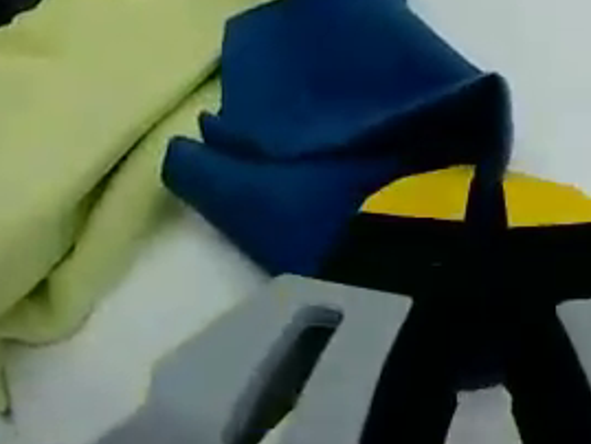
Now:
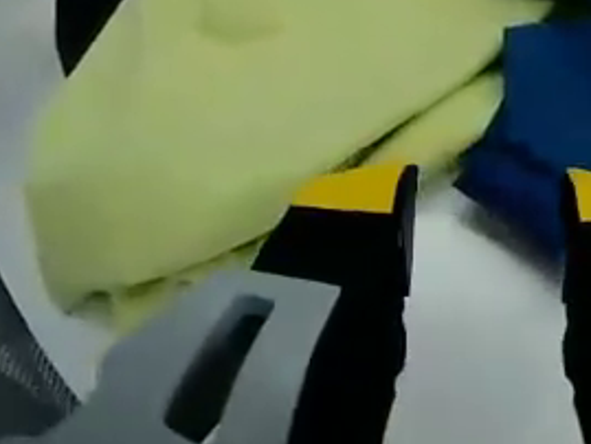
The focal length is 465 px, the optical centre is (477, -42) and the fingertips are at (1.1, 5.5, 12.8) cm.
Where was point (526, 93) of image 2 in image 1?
[242, 80]
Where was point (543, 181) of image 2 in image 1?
[262, 167]
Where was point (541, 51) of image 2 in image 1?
[261, 34]
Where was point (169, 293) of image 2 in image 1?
out of view
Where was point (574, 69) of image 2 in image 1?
[297, 43]
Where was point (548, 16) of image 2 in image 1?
out of view
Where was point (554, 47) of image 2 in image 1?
[276, 26]
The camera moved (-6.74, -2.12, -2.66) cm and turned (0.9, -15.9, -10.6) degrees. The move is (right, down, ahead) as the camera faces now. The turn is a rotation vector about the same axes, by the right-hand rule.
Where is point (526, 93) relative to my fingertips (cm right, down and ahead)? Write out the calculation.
Same point in image 1: (242, 80)
Lens distortion: too large to triangulate
Estimated depth ≈ 19.1 cm
Right of the camera ≈ 2.1 cm
Down from the camera ≈ 5.7 cm
From the fingertips = (right, down, depth) - fingertips = (2.1, 5.7, 19.1) - (1.1, 5.5, 12.8) = (1.0, 0.2, 6.3) cm
Between the fingers? no
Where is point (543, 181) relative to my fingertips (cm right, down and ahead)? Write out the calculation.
Same point in image 1: (262, 167)
Lens distortion: too large to triangulate
Estimated depth ≈ 15.2 cm
Right of the camera ≈ 2.4 cm
Down from the camera ≈ 8.0 cm
From the fingertips = (right, down, depth) - fingertips = (2.4, 8.0, 15.2) - (1.1, 5.5, 12.8) = (1.3, 2.5, 2.4) cm
Between the fingers? no
